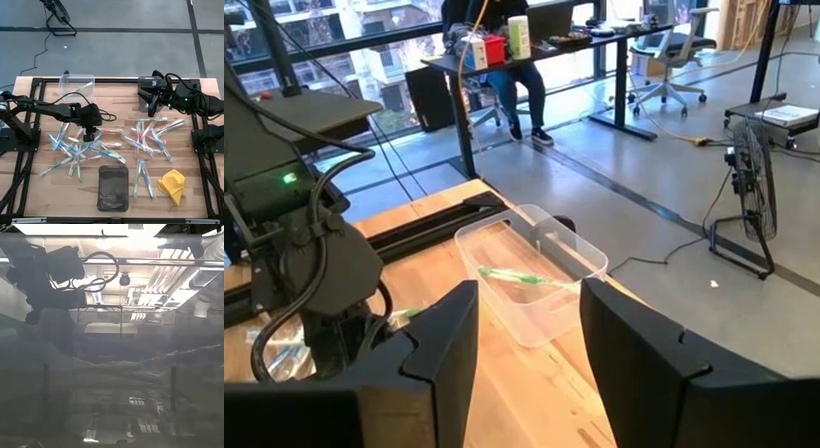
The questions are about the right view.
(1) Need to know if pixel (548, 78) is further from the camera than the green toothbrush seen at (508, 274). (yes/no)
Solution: Yes.
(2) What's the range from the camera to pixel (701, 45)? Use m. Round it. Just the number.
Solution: 3.36
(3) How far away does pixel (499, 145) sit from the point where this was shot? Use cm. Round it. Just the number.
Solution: 335
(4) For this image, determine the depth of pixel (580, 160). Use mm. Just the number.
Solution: 3002
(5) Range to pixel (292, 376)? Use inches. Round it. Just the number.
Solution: 18
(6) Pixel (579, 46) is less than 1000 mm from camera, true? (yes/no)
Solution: No.
